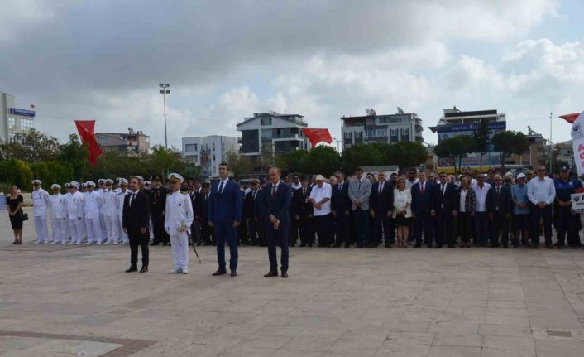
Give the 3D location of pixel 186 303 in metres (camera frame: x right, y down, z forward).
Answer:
(-1.52, 1.80, 8.21)

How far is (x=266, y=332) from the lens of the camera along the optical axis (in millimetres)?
6473

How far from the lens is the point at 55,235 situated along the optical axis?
1841cm

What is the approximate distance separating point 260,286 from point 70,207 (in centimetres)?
1066

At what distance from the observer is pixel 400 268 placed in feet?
35.6

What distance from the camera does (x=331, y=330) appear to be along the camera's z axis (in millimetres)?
6531

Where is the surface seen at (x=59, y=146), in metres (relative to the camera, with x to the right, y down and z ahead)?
(-30.36, -4.21, 74.50)

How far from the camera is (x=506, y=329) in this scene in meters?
6.38

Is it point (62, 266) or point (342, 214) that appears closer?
point (62, 266)

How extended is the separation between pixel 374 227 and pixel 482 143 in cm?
6278

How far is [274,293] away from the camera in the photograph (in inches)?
343

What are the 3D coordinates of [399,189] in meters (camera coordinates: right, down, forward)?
(2.79, 0.28, 14.75)

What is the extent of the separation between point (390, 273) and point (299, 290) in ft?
7.04

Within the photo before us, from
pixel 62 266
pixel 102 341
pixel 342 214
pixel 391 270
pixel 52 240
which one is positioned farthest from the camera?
pixel 52 240

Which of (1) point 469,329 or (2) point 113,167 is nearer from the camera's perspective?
(1) point 469,329

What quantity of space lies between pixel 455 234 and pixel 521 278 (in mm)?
5151

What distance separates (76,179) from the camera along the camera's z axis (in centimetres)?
6506

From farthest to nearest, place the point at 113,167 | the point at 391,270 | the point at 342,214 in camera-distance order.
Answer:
the point at 113,167 → the point at 342,214 → the point at 391,270

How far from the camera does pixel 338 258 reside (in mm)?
12773

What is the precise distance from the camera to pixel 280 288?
9.10 metres

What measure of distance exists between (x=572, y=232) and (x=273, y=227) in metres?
7.80

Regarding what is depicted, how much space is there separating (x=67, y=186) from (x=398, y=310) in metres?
14.0

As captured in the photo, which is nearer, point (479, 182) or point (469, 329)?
point (469, 329)
